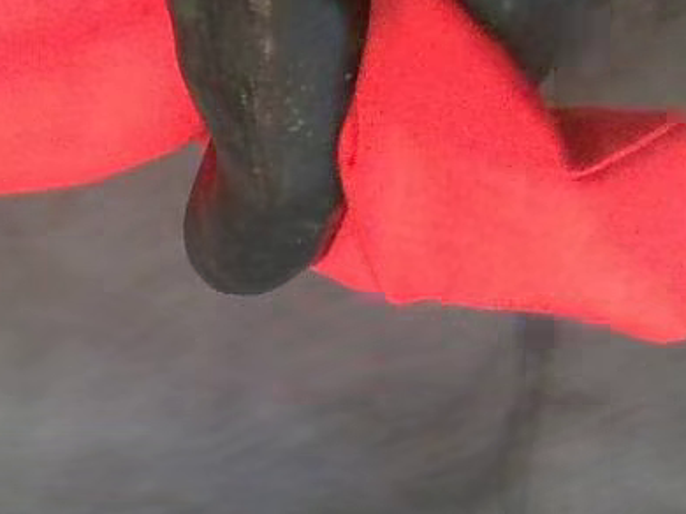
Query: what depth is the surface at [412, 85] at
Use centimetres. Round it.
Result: Approx. 6 centimetres
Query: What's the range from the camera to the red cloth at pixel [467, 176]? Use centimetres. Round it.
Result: Approx. 6 centimetres
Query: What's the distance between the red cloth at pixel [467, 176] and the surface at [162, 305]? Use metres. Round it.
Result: Approx. 0.35 metres
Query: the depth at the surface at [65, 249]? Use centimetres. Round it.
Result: Approx. 37 centimetres
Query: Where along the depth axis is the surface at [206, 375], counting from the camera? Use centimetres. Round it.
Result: Approx. 41 centimetres
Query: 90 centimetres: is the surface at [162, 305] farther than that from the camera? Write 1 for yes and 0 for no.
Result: 0
